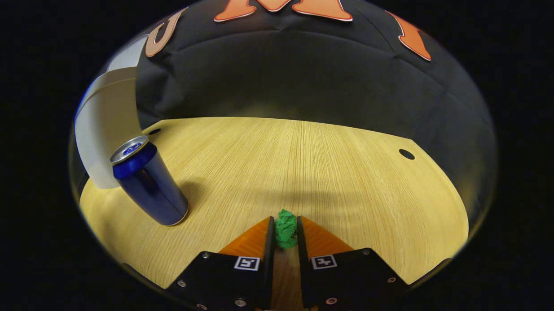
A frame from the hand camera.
> What's the range from the camera to the point at <362, 216>, in millimetres? Tell me briefly.
155 mm or so.
> Do you think the point at <345, 258> or the point at <299, 173> is closer to the camera? Tell me briefly.
Going with the point at <345, 258>.
> Quick one: depth of the point at <280, 179>, in millimetres? Tell me briefly.
218 mm from the camera.
> Say the depth of the point at <306, 192>. (Unit: millimetres) Tell me briefly.
It's roughly 195 mm from the lens.
